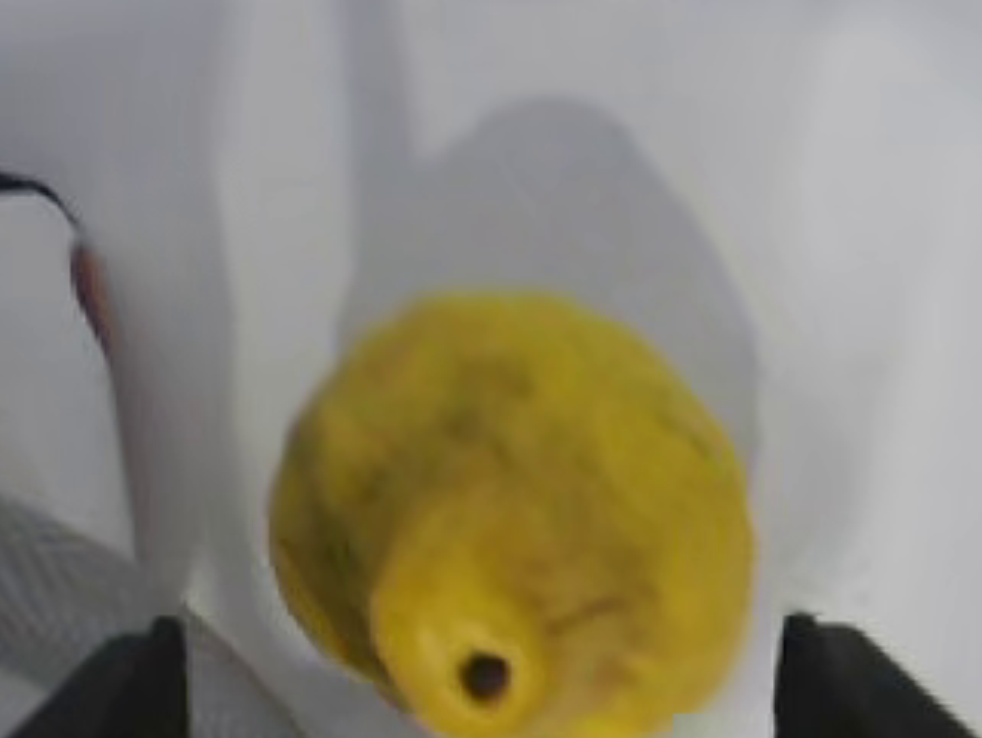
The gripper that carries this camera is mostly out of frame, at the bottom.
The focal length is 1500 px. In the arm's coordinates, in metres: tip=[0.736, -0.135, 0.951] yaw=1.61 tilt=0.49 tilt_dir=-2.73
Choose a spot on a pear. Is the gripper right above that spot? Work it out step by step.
Pear: pixel (515, 528)
Spot straight below the gripper: (553, 641)
Offset right in the picture ≈ -0.006 m
Offset up in the picture ≈ 0.013 m
Picture right, in the arm's axes = (cos(yaw), sin(yaw)) = (cos(1.61), sin(1.61)) = (-0.039, 0.999)
Picture up, in the arm's axes = (-sin(yaw), cos(yaw)) = (-0.999, -0.039)
Move = offset right * picture right + offset up * picture up = -0.006 * (-0.039, 0.999) + 0.013 * (-0.999, -0.039) = (-0.013, -0.007) m
New position = tip + move = (0.736, -0.135) + (-0.013, -0.007) = (0.723, -0.142) m
Distance to move = sqrt((-0.013)^2 + (-0.007)^2) = 0.015 m
Lined up (within 0.02 m)? 0.015 < 0.02, so yes
